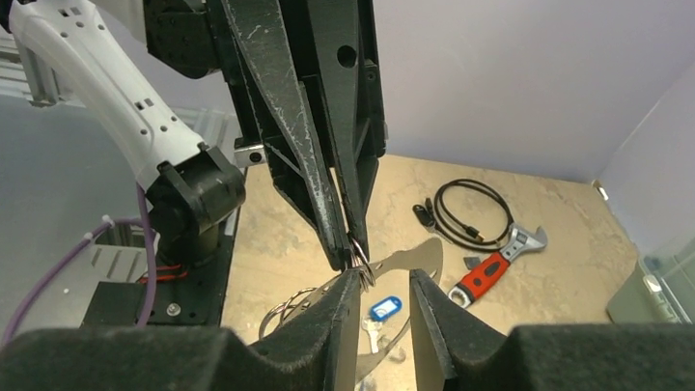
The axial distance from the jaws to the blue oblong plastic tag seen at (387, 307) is 17 centimeters.
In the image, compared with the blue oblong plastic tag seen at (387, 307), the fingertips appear higher.
